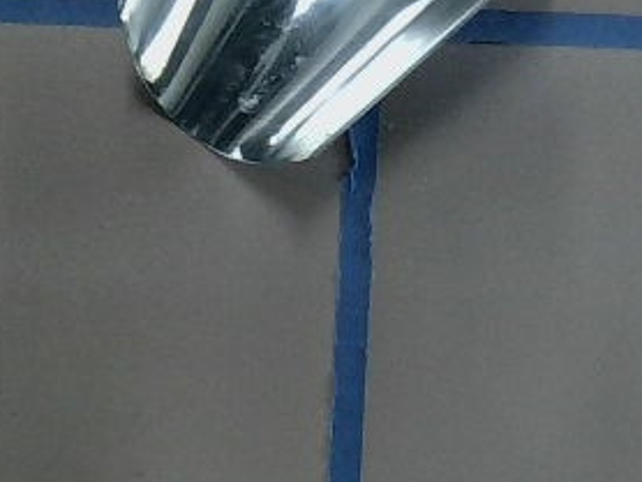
[INFO] the point at [135, 439] depth (from camera) (cm): 31.5
[INFO] the point at [142, 121] z-depth (cm): 32.0
[INFO] lens-to-point at [28, 287] distance (cm): 31.5
[INFO] camera-to-point at [379, 35] distance (cm): 30.3
[INFO] the point at [465, 296] depth (cm): 32.5
[INFO] depth at the point at [128, 190] (cm): 31.9
[INFO] camera-to-point at [137, 217] distance (cm): 31.9
